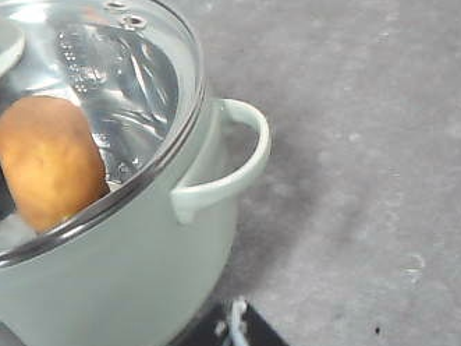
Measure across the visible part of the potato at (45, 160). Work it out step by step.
True size ≈ 5.2 cm
Edge pixels: (5, 176), (93, 142)
Apparent size = √((93 - 5)² + (176 - 142)²) = 94 px
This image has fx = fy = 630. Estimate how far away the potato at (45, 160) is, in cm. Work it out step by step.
Distance = focal length · true size / apparent size = 630 · 5.2 / 94 = 34.9 cm
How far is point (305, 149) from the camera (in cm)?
48.0
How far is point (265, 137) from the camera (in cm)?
31.3
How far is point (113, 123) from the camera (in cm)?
41.2
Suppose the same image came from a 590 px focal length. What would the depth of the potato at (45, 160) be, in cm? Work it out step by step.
Distance = focal length · true size / apparent size = 590 · 5.2 / 94 = 32.6 cm
